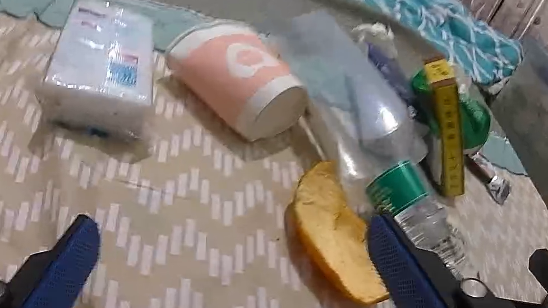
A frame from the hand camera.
At full length, the pink paper cup measures close to 99 mm.
Measured from the camera, the pink paper cup is 219 mm away.
